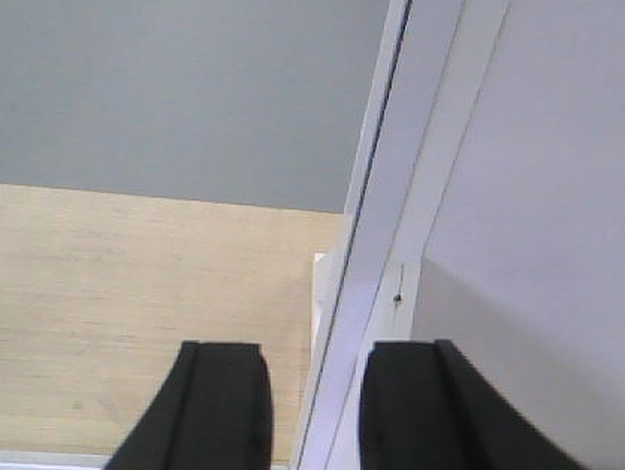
What's nearer the camera in this picture, point column 509, row 183 or point column 223, row 247? Use a full sentence.

Measured from the camera, the closer of point column 509, row 183 and point column 223, row 247 is point column 509, row 183.

Checking: how far is point column 603, row 124 from my camera right now? Use a full sentence.

From the look of it, point column 603, row 124 is 53.0 centimeters from the camera.

How much greater is the camera distance to point column 48, row 148 than to point column 521, row 409? Use a full sentence.

The depth of point column 48, row 148 exceeds that of point column 521, row 409 by 71.0 centimeters.

Give an estimate of the distance between point column 603, row 124 and point column 223, row 247. Use a full sentence.

The distance separating point column 603, row 124 and point column 223, row 247 is roughly 92.9 centimeters.

